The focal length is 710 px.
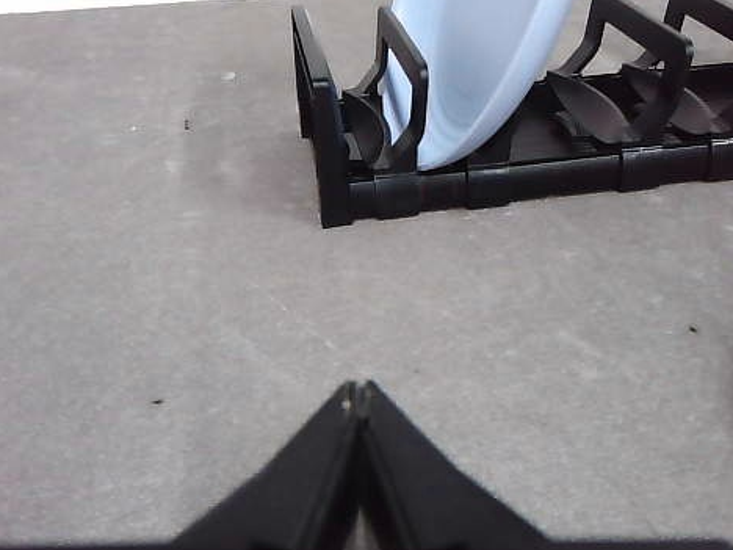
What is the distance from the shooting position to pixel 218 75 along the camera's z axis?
52.2 cm

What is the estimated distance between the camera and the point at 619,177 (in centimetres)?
38.4

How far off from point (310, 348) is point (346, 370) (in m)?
0.02

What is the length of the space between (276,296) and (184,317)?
0.04 metres

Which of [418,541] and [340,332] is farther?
[340,332]

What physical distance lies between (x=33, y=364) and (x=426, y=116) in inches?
8.25

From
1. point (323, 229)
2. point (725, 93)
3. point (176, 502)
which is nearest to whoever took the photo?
point (176, 502)

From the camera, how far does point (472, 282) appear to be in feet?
1.07

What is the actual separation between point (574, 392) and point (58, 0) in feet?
1.99

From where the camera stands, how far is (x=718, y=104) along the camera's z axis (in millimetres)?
459

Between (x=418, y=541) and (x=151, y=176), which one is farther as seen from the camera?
(x=151, y=176)

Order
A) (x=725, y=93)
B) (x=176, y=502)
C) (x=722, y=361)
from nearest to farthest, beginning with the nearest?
(x=176, y=502) → (x=722, y=361) → (x=725, y=93)

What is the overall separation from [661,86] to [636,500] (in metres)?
0.23

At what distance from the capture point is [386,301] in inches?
12.43

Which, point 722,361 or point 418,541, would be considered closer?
point 418,541

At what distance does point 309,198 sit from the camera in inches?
15.19

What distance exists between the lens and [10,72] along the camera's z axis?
1.741 feet

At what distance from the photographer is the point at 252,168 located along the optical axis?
0.41 m

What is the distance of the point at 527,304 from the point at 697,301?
2.89 inches

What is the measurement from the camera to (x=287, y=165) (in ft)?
1.36

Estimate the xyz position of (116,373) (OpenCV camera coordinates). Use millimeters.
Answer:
(-99, 39, 283)

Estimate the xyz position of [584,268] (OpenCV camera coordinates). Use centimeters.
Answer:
(10.2, -0.3, 33.3)

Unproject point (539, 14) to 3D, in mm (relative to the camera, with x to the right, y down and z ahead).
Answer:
(63, -95, 260)
